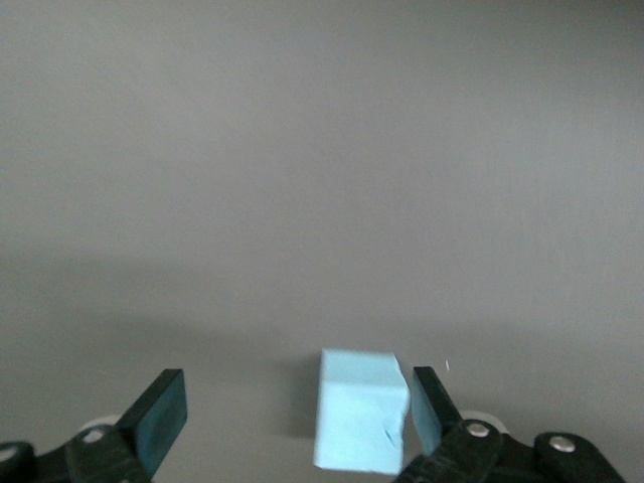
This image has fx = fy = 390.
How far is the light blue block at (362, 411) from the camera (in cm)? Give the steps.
Physical size ≈ 6.1 cm
Endpoints: (318, 408), (405, 415)
Size in pixels = √((405 − 318)² + (415 − 408)²) = 87 px
Distance from the camera = focal length × physical size ÷ size in pixels = 390 × 6.1 ÷ 87 = 27.3 cm
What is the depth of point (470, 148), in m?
0.302
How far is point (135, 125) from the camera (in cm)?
30.6
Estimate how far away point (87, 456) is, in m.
0.096
